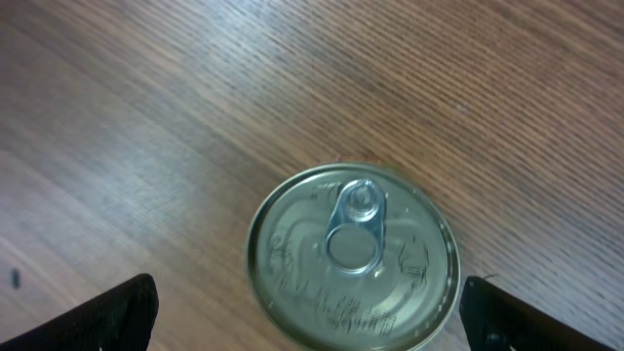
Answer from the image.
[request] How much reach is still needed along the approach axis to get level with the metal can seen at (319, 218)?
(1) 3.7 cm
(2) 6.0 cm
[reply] 1
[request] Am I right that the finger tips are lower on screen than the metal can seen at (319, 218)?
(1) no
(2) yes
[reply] 2
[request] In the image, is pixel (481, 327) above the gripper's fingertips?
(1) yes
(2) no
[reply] 2
